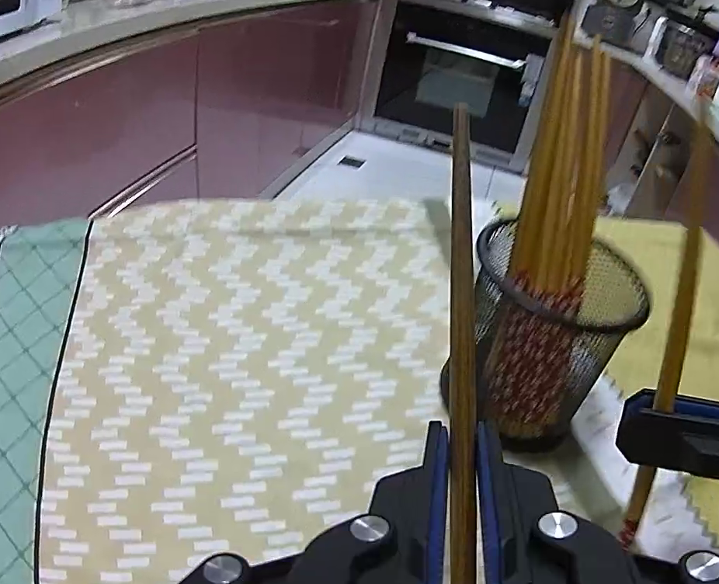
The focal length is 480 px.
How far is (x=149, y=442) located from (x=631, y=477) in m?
0.26

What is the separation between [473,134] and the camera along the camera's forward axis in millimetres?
2274

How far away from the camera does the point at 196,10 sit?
0.90 metres

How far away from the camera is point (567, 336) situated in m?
0.19

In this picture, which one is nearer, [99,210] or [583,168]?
[583,168]

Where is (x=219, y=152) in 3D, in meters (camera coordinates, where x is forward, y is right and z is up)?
(1.290, -0.411, 0.392)

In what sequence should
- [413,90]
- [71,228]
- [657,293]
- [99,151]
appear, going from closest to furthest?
[71,228]
[657,293]
[99,151]
[413,90]

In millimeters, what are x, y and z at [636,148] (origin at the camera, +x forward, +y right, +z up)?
(1638, 1087, 601)

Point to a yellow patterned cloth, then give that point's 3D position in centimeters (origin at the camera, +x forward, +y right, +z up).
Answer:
(237, 339), at (28.2, -7.4, -2.8)

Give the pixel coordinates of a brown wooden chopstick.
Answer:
[463, 308]

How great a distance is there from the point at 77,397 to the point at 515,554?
249 mm

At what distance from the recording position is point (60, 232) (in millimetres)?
317

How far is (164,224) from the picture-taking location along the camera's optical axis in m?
0.34

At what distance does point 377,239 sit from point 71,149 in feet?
2.33

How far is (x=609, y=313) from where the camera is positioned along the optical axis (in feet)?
0.72

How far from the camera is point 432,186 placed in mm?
2067

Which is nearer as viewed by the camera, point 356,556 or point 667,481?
point 356,556

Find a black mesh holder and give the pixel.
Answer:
(560, 347)

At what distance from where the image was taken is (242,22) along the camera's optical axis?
1.11 m

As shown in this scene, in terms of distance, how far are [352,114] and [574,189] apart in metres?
2.29
